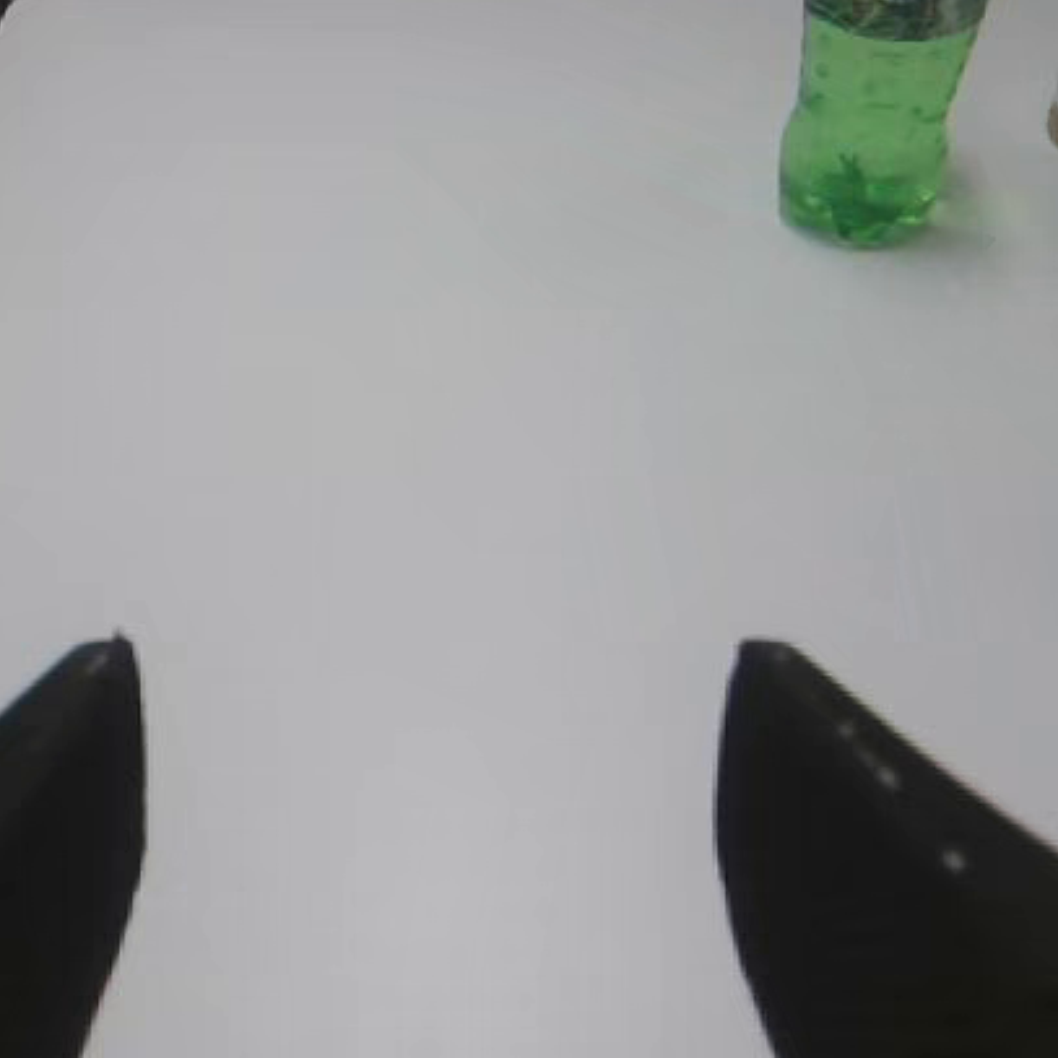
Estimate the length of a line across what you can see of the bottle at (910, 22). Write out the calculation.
Real size ≈ 5.2 cm
Opposite edges: (806, 5), (975, 33)
Apparent size = √((975 − 806)² + (33 − 5)²) = 171 px
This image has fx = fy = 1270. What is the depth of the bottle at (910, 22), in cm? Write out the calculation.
Depth = focal length × real size ÷ apparent size = 1270 × 5.2 ÷ 171 = 38.6 cm
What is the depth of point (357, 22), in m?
0.59
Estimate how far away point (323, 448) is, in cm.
41.2
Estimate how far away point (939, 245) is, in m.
0.47
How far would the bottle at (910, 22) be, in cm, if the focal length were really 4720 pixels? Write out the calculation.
Depth = focal length × real size ÷ apparent size = 4720 × 5.2 ÷ 171 = 143.5 cm
